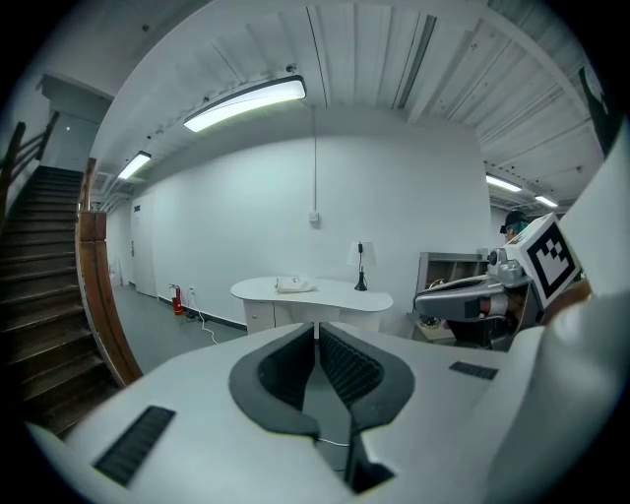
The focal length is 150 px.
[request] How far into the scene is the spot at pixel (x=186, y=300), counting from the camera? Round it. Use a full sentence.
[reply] The spot at pixel (x=186, y=300) is at a depth of 1.8 metres.
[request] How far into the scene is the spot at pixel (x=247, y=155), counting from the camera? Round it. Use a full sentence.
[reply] The spot at pixel (x=247, y=155) is at a depth of 1.5 metres.
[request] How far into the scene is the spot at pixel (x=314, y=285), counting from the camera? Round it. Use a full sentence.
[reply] The spot at pixel (x=314, y=285) is at a depth of 1.1 metres.
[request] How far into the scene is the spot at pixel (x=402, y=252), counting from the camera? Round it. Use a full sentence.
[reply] The spot at pixel (x=402, y=252) is at a depth of 1.3 metres.
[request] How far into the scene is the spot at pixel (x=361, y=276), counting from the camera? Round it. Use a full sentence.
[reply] The spot at pixel (x=361, y=276) is at a depth of 1.1 metres.
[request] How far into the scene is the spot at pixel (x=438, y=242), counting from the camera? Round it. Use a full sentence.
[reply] The spot at pixel (x=438, y=242) is at a depth of 1.2 metres.
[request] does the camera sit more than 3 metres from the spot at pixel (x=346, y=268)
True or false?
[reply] False
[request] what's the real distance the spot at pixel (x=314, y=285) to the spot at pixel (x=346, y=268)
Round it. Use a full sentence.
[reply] The distance of the spot at pixel (x=314, y=285) from the spot at pixel (x=346, y=268) is about 0.4 metres.
